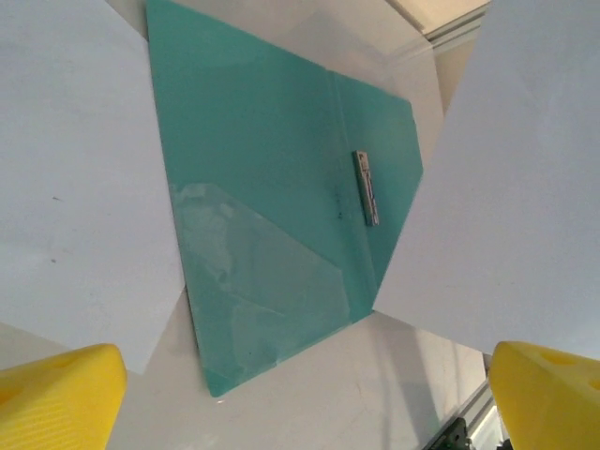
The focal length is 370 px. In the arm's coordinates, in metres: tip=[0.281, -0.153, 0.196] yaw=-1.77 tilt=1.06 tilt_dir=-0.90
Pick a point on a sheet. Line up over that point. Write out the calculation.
Sheet: at (90, 266)
Going straight down, the gripper lands at: (68, 348)
Offset right in the picture ≈ 0.005 m
Offset up in the picture ≈ 0.047 m
Picture right, in the arm's axes = (cos(yaw), sin(yaw)) = (cos(-1.77), sin(-1.77)) = (-0.198, -0.980)
Picture up, in the arm's axes = (-sin(yaw), cos(yaw)) = (0.980, -0.198)
Move = offset right × picture right + offset up × picture up = 0.005 × (-0.198, -0.980) + 0.047 × (0.980, -0.198) = (0.045, -0.014) m
Goal = tip + move = (0.281, -0.153) + (0.045, -0.014) = (0.326, -0.167) m
Distance to move = √(0.045² + (-0.014)²) = 0.047 m
Lined up already (within 0.02 m)? 0.047 ≥ 0.02, so no
